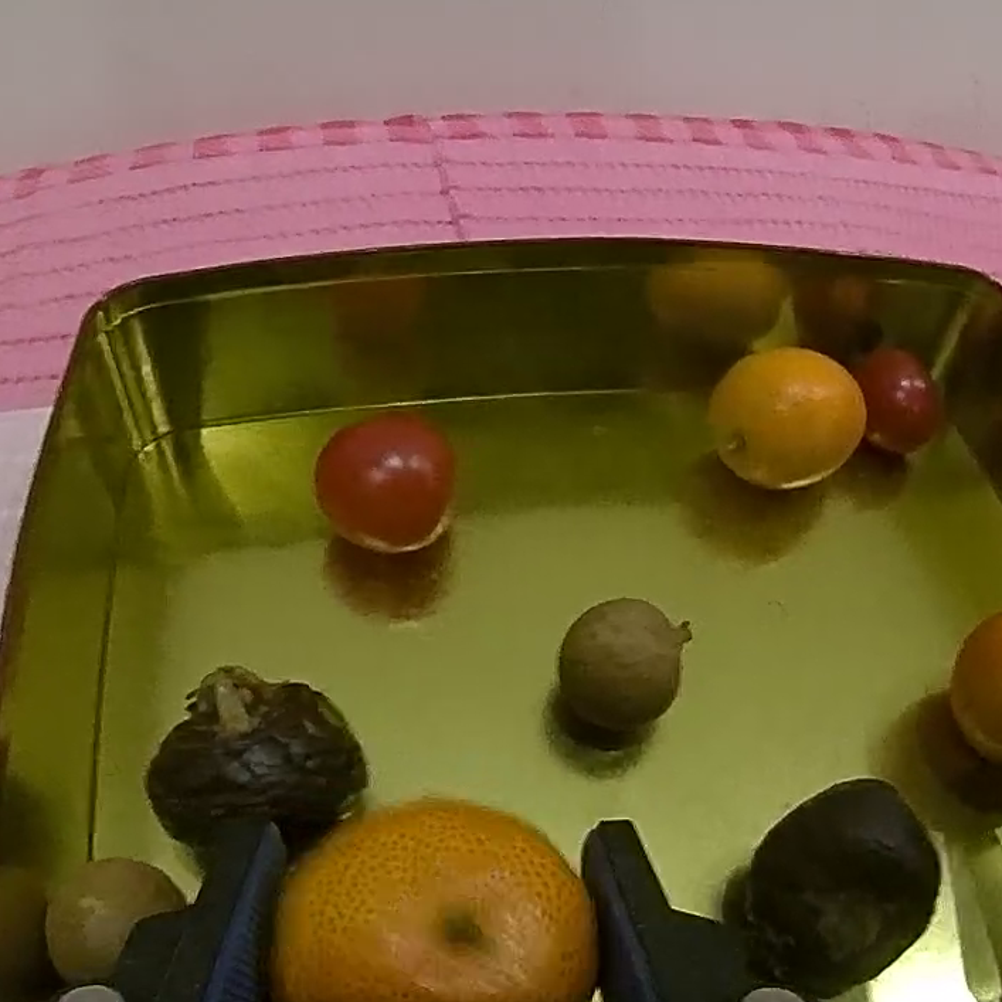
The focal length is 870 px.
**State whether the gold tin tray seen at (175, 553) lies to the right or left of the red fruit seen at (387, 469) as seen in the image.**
Left

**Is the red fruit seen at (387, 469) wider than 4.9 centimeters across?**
No

